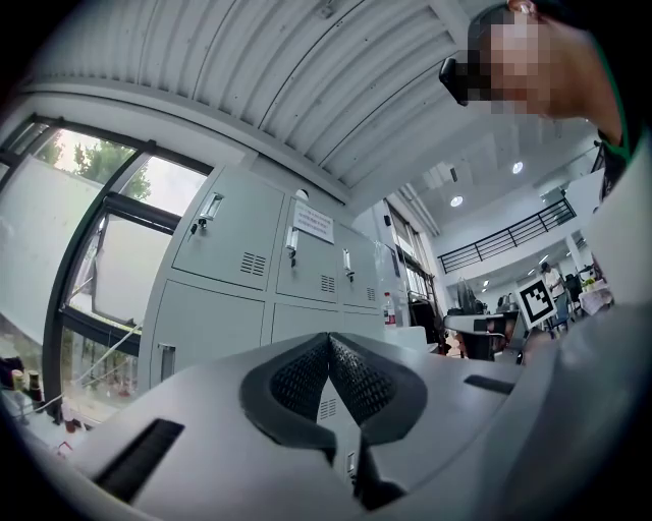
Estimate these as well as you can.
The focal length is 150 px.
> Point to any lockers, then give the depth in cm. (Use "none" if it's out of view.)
(246, 294), 39cm
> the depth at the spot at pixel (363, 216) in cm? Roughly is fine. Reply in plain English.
The range from the camera to the spot at pixel (363, 216) is 212cm.
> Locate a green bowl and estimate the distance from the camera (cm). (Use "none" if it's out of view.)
none
